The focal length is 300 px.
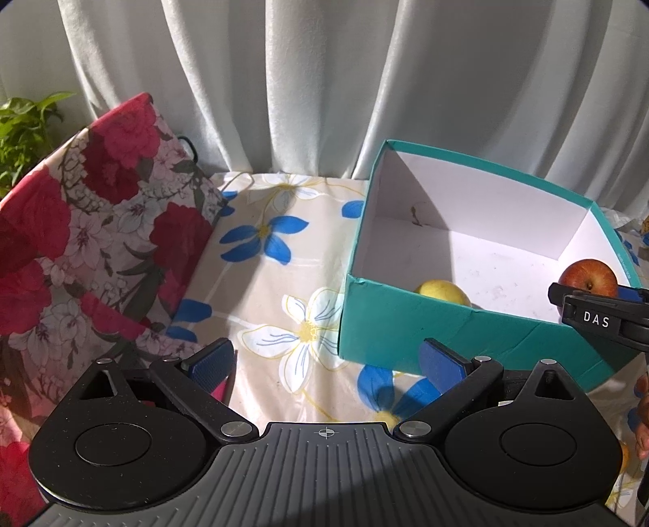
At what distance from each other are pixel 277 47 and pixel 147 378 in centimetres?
35.9

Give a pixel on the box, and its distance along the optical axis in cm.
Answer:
[426, 324], 18.4 cm

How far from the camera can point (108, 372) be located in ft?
0.247

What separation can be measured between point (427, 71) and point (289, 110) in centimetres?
18.7

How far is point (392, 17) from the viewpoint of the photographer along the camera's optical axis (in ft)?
0.851

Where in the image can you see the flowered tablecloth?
[284, 284]

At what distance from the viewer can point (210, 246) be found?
34.4cm

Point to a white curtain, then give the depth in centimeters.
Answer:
[325, 81], 32.6 centimeters

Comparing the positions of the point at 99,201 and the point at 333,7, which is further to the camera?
the point at 333,7

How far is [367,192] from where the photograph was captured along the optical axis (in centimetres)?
23.2

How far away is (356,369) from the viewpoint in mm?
248

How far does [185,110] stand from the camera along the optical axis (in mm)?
378

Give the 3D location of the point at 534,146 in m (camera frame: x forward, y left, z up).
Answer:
(0.379, -0.342, 0.199)

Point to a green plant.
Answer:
(24, 130)

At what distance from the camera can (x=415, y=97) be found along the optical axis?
33.8 cm

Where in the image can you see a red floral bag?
(93, 227)

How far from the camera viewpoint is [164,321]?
0.266m

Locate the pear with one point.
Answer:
(442, 292)

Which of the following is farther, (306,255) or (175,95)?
(175,95)

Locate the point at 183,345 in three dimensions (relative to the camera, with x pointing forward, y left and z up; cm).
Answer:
(25.5, 13.1, -7.3)

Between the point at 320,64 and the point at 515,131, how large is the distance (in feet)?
1.027

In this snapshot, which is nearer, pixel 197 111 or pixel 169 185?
pixel 169 185

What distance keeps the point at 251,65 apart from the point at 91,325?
367mm
